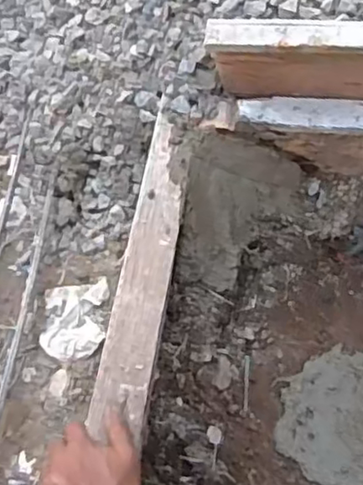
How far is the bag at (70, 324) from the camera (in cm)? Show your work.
Opposite edges: (74, 285), (74, 361)
True size ≈ 10.5 cm
Size in the image = 361 - 285 = 76 px
Focal length ≈ 640 px
Distance from the camera = focal length × true size / size in the image = 640 × 10.5 / 76 = 88.4 cm
